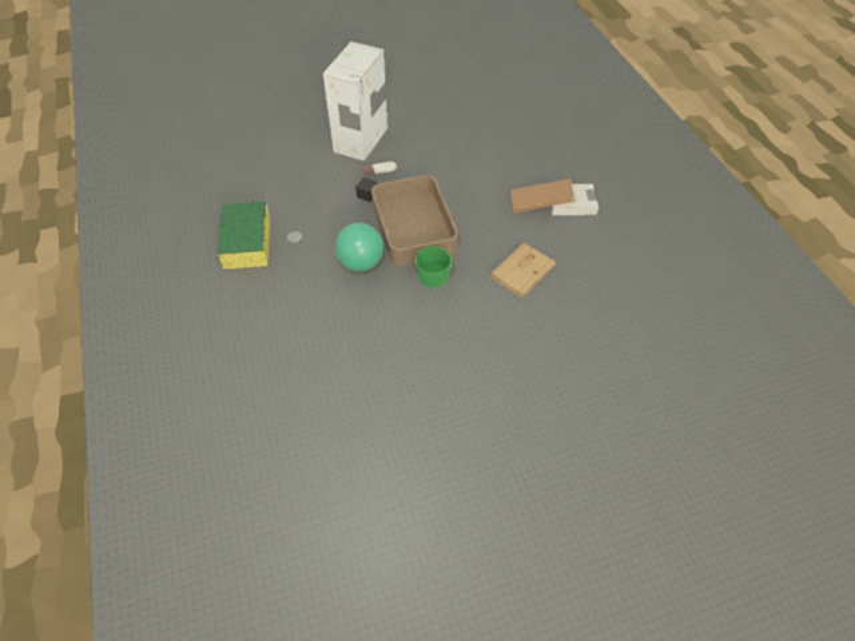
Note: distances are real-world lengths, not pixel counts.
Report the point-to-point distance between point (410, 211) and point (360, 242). 0.148 m.
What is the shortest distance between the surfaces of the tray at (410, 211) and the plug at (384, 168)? 0.056 m.
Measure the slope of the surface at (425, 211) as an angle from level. 0°.
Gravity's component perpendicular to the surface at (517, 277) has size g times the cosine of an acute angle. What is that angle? 0°.
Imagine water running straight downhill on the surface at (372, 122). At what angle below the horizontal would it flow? 90°.
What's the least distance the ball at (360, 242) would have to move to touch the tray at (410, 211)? 0.008 m.
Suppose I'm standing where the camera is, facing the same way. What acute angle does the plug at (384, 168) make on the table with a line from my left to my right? 15°.
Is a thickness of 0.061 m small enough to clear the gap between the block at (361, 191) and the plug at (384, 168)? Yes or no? No.
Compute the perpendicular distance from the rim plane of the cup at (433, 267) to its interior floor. 0.032 m.
